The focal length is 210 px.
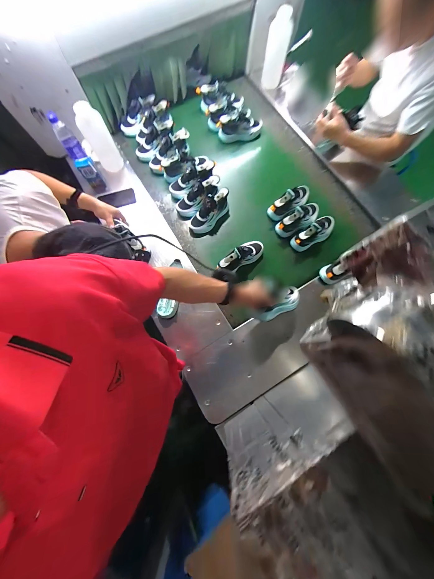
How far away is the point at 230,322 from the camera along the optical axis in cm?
82.3

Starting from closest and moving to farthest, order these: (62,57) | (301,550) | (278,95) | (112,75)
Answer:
(301,550) → (62,57) → (112,75) → (278,95)

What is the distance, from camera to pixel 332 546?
31.6 cm

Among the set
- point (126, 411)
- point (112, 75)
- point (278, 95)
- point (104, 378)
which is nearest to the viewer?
point (104, 378)

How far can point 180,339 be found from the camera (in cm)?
79.6

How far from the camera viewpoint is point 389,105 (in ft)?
2.990

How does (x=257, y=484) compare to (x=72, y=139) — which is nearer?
(x=257, y=484)

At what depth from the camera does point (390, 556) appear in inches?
12.81

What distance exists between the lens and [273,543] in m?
0.318

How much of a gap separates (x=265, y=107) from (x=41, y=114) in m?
0.976

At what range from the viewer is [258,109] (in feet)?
3.360

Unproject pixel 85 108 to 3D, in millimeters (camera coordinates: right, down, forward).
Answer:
(-482, -660, 770)

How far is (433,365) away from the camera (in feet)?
0.539

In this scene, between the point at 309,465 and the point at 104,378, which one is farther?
the point at 309,465

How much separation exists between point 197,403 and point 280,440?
345 mm

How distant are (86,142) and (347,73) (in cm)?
110.2

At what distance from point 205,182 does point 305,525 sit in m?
0.988

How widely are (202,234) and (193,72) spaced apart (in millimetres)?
855

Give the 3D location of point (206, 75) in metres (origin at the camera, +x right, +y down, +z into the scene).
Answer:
(-0.055, -1.101, 1.086)

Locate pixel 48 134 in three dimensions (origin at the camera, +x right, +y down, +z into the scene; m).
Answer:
(-0.703, -0.646, 0.877)

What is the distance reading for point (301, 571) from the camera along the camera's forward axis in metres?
0.310

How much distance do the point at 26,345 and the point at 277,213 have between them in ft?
3.009
